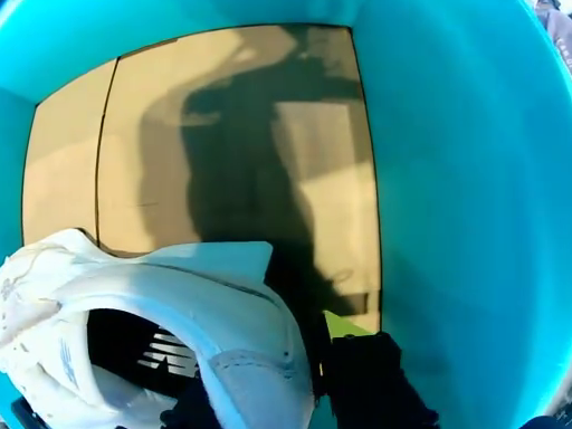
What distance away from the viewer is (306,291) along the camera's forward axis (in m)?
0.144

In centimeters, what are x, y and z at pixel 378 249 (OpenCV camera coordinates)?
(6.1, 2.3, 14.8)

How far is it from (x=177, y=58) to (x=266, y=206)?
0.143 m

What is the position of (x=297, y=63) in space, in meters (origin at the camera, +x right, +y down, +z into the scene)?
(0.007, -0.112, 0.149)

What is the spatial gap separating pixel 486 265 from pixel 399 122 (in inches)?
3.49

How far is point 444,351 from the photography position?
7.8 cm

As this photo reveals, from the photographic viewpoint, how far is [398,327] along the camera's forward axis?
12.3 centimetres

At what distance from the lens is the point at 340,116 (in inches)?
5.88

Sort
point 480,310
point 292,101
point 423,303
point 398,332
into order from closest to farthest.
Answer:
point 480,310
point 423,303
point 398,332
point 292,101

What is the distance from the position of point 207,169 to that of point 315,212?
0.074m

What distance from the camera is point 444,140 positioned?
8.1 cm

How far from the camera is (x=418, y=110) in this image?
0.095 metres

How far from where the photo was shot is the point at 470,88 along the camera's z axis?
5.8 centimetres

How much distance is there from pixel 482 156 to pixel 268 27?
181mm

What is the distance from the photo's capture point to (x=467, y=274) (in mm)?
70

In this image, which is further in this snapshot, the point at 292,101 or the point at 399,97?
the point at 292,101

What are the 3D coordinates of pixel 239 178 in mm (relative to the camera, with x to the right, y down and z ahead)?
(-29, -23, 145)

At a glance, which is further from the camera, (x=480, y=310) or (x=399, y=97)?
(x=399, y=97)

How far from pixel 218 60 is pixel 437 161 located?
0.530ft

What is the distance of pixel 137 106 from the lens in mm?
142

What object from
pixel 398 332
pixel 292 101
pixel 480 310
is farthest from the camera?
pixel 292 101

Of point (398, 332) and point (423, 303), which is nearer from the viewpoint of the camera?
point (423, 303)

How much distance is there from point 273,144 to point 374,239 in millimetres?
91
